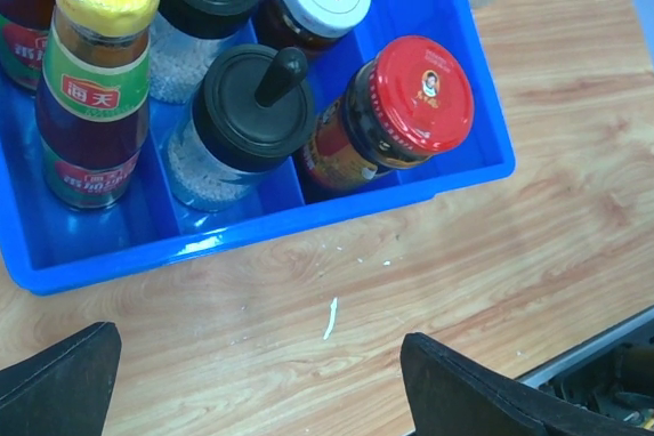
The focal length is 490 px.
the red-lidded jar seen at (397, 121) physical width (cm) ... 5.6
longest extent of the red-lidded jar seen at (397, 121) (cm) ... 10.8
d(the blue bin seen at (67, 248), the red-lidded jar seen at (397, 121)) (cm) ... 21.1
